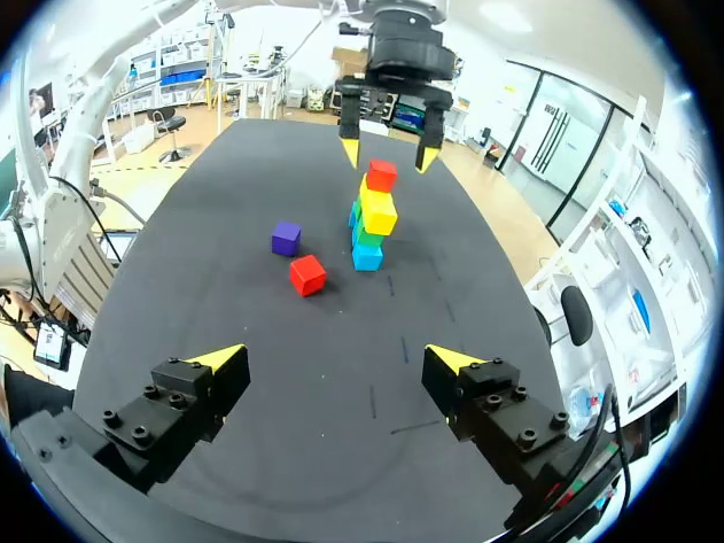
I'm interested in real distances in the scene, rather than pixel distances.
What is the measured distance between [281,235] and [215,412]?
9.56 inches

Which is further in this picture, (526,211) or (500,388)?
(526,211)

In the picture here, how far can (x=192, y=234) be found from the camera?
281 millimetres

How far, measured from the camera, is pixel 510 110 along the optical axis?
3224mm

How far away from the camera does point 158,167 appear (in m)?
1.600

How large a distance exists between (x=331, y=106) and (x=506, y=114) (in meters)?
3.343

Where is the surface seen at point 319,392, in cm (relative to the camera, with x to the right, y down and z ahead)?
(-3.9, 11.6, 21.0)

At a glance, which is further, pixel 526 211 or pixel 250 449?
pixel 526 211

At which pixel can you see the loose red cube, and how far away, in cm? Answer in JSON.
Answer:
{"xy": [305, 276], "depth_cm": 25.6}

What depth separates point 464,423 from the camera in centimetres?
6.6

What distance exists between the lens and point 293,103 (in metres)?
3.317

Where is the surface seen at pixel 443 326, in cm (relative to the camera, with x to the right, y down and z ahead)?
(10.6, 7.1, 29.7)

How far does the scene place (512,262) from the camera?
1.871m

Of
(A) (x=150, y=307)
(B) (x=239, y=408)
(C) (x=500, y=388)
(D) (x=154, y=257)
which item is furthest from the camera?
(D) (x=154, y=257)

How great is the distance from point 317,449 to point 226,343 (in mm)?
137

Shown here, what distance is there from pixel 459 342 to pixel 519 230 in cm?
271.5

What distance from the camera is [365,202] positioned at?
29.5cm

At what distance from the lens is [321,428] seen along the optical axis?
187 millimetres
